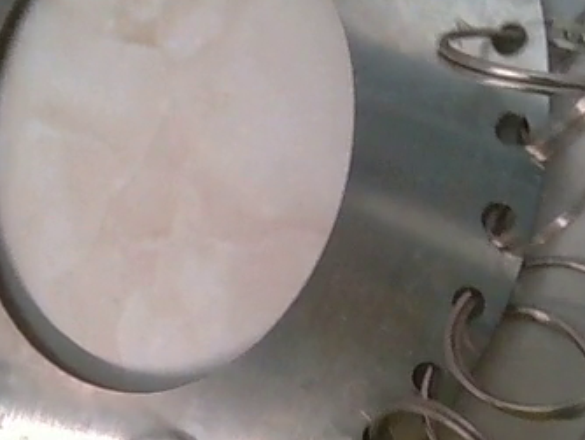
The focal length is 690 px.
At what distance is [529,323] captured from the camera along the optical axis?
0.088m

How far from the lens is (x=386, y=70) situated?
98 millimetres

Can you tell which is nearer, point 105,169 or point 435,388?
point 435,388

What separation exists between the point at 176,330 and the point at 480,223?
0.056 metres

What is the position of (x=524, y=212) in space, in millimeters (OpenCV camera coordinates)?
(30, -1, 87)

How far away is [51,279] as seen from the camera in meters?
0.134

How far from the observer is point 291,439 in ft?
0.331

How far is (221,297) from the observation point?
0.113 meters

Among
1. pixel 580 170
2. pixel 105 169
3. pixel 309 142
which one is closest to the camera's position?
pixel 580 170

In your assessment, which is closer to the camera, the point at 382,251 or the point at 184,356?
the point at 382,251

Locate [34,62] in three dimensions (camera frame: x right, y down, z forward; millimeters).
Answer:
(-52, -31, 141)

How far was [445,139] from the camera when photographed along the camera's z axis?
0.093 metres

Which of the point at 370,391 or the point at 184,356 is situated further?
the point at 184,356

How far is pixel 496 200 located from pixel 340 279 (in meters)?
0.025

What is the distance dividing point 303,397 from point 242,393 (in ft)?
0.036

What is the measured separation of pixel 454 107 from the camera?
9.2cm

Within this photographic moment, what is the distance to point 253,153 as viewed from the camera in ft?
0.369

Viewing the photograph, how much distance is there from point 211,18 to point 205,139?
0.068 feet

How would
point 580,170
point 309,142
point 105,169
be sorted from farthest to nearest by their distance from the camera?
point 105,169, point 309,142, point 580,170

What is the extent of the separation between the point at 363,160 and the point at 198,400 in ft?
0.153

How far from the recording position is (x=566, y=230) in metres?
0.087

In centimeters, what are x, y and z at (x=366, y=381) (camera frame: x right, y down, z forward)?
(1.0, 2.3, 9.5)

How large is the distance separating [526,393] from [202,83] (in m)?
0.072
